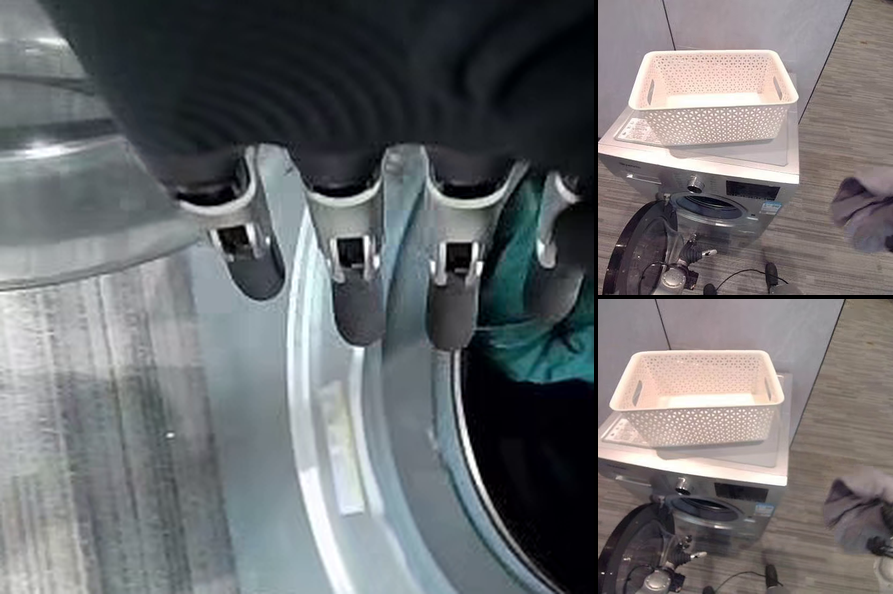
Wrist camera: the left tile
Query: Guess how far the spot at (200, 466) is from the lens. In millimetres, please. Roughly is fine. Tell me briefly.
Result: Estimated at 612 mm.
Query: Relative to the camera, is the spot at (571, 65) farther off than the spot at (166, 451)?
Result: No
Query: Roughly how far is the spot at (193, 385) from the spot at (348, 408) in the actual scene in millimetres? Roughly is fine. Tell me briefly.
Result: Estimated: 231 mm.
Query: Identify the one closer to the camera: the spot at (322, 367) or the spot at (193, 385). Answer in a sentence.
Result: That would be the spot at (322, 367).
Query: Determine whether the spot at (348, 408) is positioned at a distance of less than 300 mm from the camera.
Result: No
